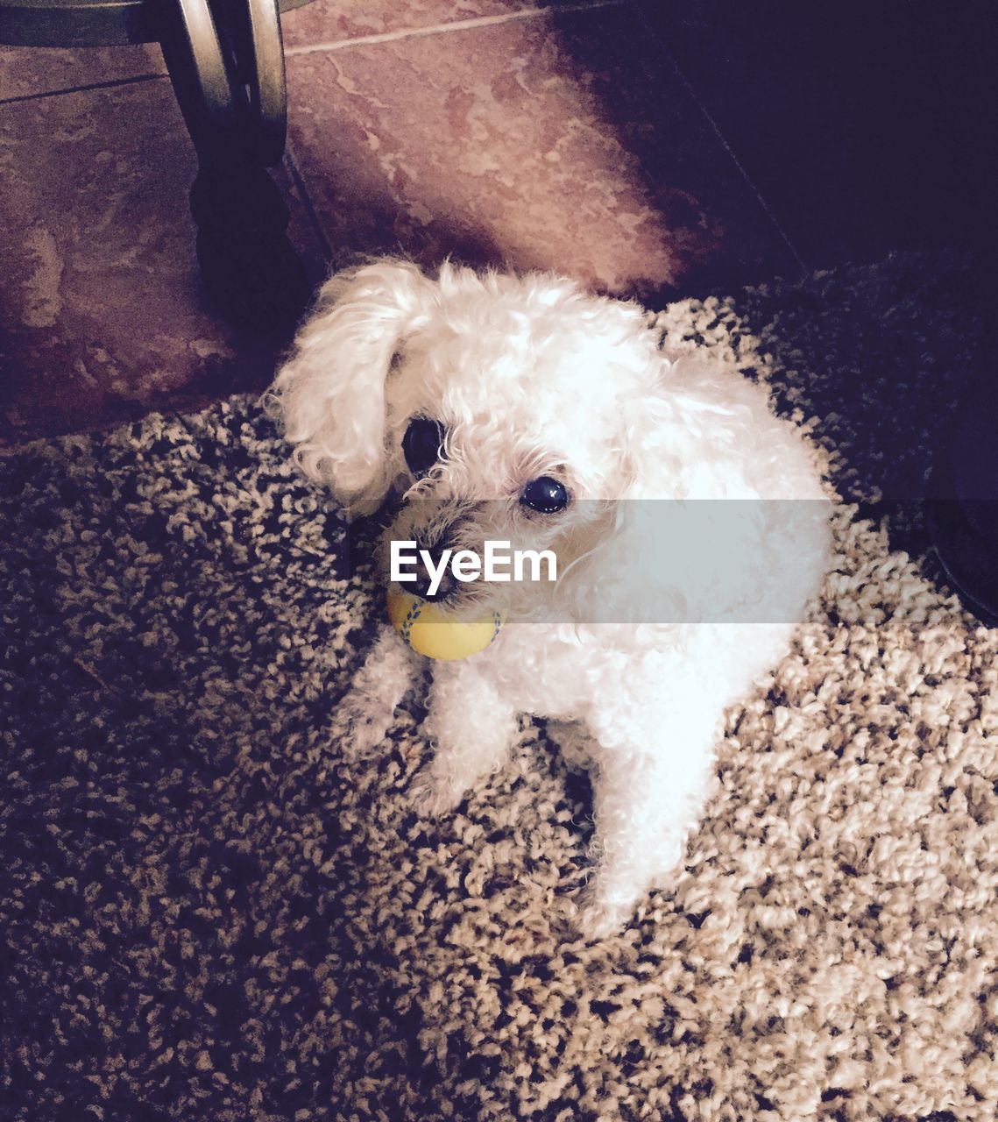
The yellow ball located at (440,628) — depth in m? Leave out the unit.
0.554
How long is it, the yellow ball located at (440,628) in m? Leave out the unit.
0.048
